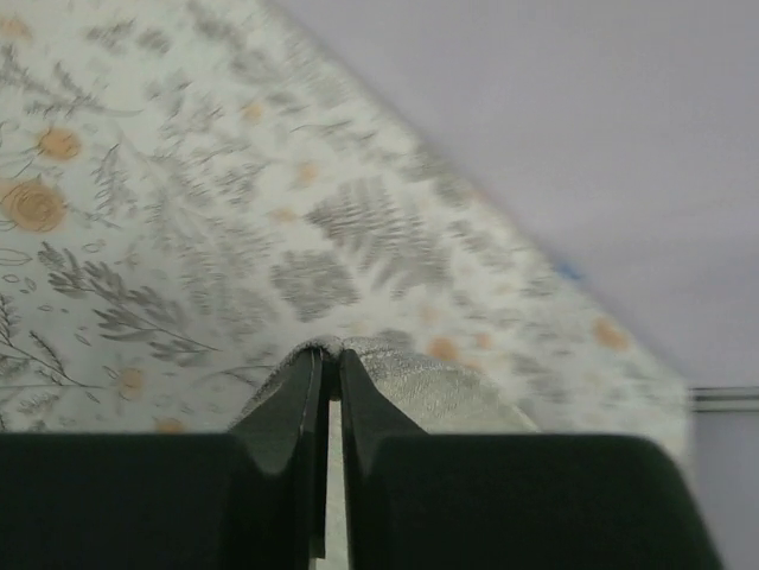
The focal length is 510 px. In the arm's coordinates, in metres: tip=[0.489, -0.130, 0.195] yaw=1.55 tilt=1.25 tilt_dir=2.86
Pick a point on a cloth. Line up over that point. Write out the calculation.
Cloth: pixel (142, 204)
Where the gripper would land: (137, 394)
Offset right in the picture ~ -0.010 m
Offset up in the picture ~ 0.110 m
Picture right, in the arm's axes = (cos(yaw), sin(yaw)) = (cos(1.55), sin(1.55)) = (0.021, 1.000)
Picture up, in the arm's axes = (-sin(yaw), cos(yaw)) = (-1.000, 0.021)
Move = offset right * picture right + offset up * picture up = -0.010 * (0.021, 1.000) + 0.110 * (-1.000, 0.021) = (-0.110, -0.008) m
New position = tip + move = (0.489, -0.130) + (-0.110, -0.008) = (0.379, -0.138) m
Distance to move = sqrt((-0.110)**2 + (-0.008)**2) = 0.110 m
Already lined up (within 0.02 m)? 0.110 >= 0.02, so no
